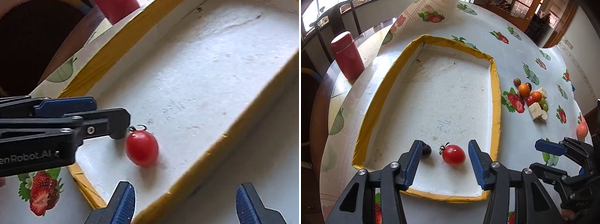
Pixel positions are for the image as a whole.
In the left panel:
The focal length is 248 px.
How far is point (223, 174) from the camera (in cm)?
19.9
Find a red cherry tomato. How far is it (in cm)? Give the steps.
Pixel: (142, 148)
Opposite edges: (125, 146), (159, 146)
Size in the image = 159 - 125 = 34 px
Physical size ≈ 3.0 cm
Distance = focal length × physical size / size in the image = 248 × 3.0 / 34 = 21.9 cm
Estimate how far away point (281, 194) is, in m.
0.174
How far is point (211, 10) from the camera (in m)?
0.309
